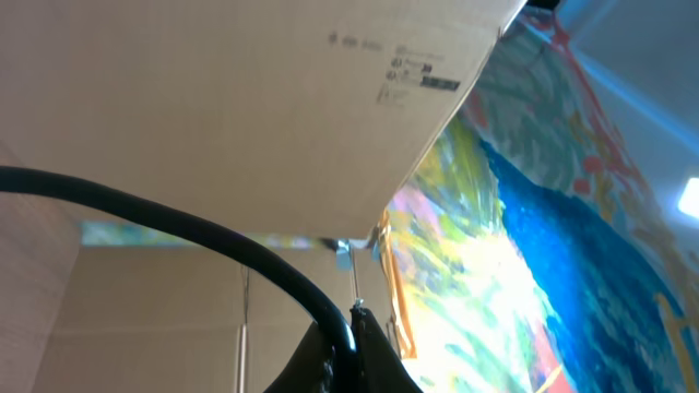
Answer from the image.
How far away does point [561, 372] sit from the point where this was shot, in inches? 40 in or so.
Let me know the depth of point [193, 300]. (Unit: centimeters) That's 90 cm.
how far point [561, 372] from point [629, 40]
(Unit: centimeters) Around 180 cm, point to point.
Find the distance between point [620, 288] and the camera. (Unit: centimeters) That's 123 cm.
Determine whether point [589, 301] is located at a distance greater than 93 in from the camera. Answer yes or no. no
